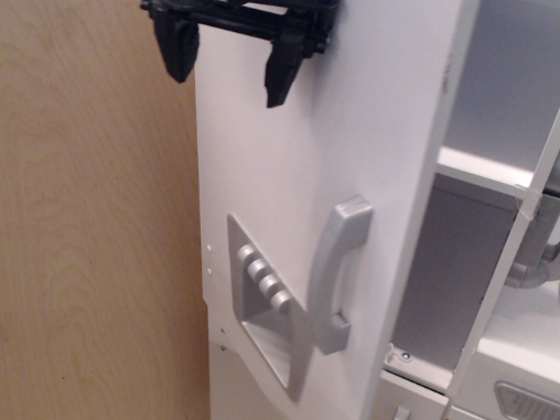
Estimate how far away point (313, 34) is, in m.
0.332
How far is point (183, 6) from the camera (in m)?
0.346
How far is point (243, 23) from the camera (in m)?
0.341
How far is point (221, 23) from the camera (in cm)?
34.6
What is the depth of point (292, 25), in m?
0.329
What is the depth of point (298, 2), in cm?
31.7
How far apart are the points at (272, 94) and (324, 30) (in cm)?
4.4
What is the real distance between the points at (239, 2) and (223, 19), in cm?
2.2
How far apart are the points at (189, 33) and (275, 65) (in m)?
0.058
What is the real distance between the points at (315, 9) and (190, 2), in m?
0.069
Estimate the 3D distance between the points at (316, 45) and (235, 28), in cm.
4.3
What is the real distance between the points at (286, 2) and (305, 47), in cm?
2.9
